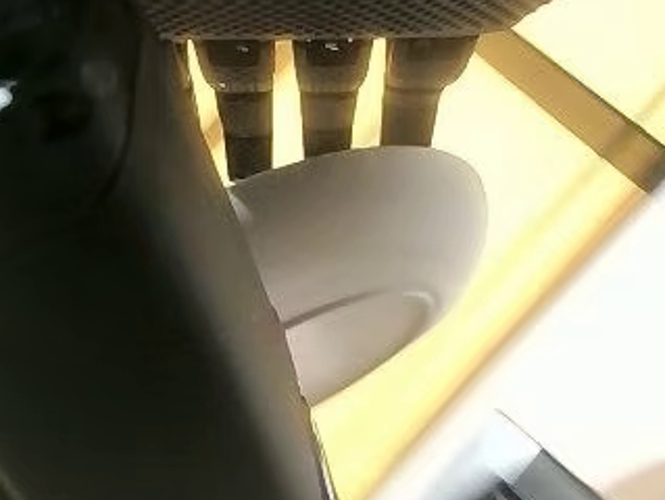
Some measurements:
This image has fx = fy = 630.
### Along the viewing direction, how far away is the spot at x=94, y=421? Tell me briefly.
Around 6.4 cm.

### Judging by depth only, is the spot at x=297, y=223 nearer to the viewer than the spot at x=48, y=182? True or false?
False.

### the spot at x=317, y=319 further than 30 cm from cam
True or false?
False.

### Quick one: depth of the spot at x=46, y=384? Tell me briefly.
The depth is 6.1 cm.

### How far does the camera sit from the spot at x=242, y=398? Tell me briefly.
Maybe 7.2 cm.

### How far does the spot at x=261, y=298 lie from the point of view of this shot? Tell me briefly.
The spot at x=261, y=298 sits about 7.6 cm away.

